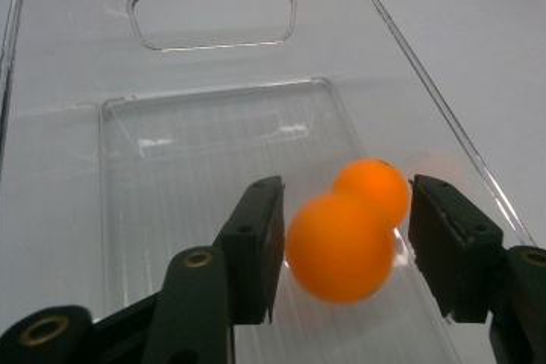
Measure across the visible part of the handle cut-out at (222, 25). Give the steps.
Real size ≈ 11.9 cm
Edge pixels: (132, 25), (293, 25)
Size in pixels = 293 - 132 = 161 px
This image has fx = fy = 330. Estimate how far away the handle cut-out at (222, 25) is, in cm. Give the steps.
Distance = focal length · real size / size in pixels = 330 · 11.9 / 161 = 24.4 cm
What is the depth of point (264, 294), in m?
0.076
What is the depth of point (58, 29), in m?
0.223
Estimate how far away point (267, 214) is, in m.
0.082
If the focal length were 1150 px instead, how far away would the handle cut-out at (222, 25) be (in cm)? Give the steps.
Distance = focal length · real size / size in pixels = 1150 · 11.9 / 161 = 85.0 cm
